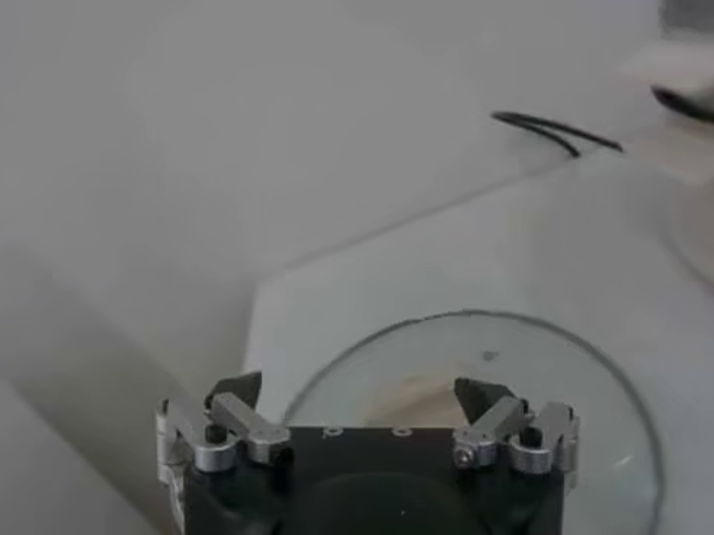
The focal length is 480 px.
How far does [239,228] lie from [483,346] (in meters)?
0.33

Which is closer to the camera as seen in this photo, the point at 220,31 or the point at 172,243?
the point at 220,31

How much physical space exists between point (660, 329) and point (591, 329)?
0.05 m

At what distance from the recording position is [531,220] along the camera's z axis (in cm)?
53.7

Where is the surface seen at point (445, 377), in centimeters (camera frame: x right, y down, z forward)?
(5.7, 7.2, 31.5)

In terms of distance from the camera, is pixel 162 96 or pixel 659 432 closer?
pixel 659 432

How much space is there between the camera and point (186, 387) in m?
0.67

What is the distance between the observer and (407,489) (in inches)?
5.27

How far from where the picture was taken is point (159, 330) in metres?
0.62

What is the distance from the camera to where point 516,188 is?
60.5cm

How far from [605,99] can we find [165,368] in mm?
661

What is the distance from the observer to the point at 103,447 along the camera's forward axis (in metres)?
0.68

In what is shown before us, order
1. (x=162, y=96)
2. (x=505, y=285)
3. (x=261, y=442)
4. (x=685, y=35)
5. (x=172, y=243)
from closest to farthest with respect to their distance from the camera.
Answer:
(x=261, y=442), (x=685, y=35), (x=505, y=285), (x=162, y=96), (x=172, y=243)

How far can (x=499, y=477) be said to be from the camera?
0.15 meters

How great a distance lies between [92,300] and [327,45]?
0.42 m

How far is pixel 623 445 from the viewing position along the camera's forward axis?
296 mm

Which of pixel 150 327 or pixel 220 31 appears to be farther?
pixel 150 327

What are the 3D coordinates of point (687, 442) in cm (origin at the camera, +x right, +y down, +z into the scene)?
(19.4, 10.3, 29.0)

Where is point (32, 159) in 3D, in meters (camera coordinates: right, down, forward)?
(-0.357, -0.119, 0.507)

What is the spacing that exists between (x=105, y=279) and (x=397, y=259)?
36.2 cm

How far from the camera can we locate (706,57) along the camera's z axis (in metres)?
0.27

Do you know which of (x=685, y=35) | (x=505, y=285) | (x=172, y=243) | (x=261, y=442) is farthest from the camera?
(x=172, y=243)

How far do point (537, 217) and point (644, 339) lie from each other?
207 millimetres
